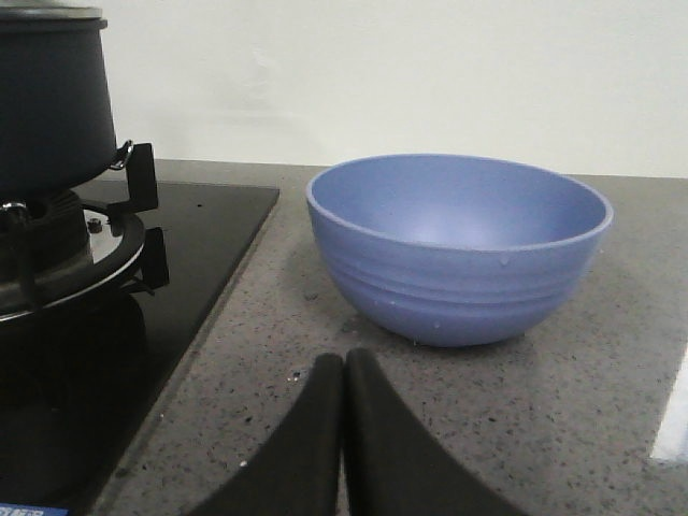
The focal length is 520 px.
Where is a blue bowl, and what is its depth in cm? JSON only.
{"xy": [455, 249], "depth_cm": 20.3}
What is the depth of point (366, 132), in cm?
57.6
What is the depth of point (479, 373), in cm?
25.2
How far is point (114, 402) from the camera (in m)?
0.22
